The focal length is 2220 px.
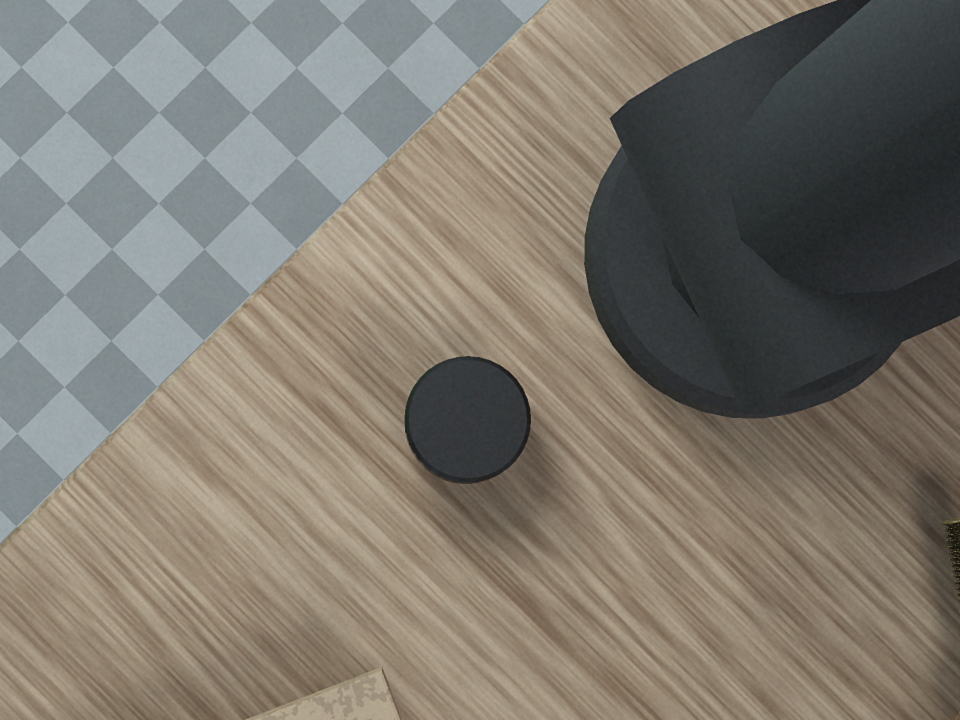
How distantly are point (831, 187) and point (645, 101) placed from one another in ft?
0.312

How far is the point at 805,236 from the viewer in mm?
555

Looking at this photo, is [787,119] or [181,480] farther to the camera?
[181,480]

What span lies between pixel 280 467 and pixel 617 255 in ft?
0.432

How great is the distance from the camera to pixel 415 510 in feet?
2.399

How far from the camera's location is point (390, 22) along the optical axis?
1.368 metres

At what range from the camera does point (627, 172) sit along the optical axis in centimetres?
70.7

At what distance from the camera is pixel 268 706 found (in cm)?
72.5

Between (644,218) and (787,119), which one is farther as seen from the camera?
(644,218)

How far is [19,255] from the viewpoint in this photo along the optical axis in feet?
4.425

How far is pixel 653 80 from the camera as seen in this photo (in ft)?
2.444

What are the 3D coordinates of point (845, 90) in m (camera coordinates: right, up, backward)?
(0.082, 0.060, -0.497)

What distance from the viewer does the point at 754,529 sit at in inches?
28.92

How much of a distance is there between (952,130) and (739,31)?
302mm

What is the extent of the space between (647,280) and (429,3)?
698 mm

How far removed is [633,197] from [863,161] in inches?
8.38

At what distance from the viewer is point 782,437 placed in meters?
0.737

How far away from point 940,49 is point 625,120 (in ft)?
0.592

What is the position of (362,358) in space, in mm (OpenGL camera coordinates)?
(-39, 1, -734)

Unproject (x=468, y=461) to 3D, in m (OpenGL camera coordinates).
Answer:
(-0.004, -0.032, -0.708)
